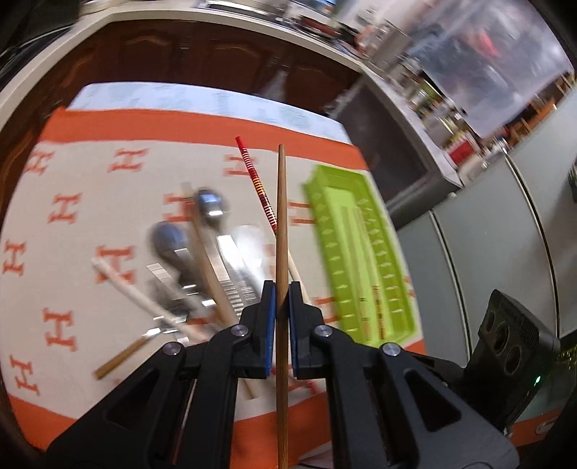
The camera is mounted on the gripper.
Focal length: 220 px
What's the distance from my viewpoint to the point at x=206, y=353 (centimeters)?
The point at x=206, y=353 sits about 6.6 centimeters away.

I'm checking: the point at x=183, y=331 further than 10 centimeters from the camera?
yes

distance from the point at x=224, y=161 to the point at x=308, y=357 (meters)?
They're about 0.304 meters apart.

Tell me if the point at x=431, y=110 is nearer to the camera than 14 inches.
no

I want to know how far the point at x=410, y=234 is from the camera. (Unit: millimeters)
I'd say 680 millimeters.

